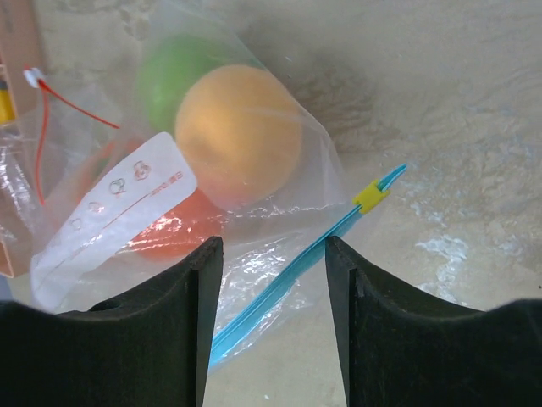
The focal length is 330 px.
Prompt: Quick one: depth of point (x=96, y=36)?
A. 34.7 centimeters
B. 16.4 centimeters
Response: A

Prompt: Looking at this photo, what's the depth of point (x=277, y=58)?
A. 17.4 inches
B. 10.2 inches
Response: B

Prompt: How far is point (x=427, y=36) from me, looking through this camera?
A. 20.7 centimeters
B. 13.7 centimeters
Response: A

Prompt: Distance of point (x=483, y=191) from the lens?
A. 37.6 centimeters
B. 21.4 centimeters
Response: B

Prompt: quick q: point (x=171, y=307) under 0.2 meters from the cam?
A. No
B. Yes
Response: B

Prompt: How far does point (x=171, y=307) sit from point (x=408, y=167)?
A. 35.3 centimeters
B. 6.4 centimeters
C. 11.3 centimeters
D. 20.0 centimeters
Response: D

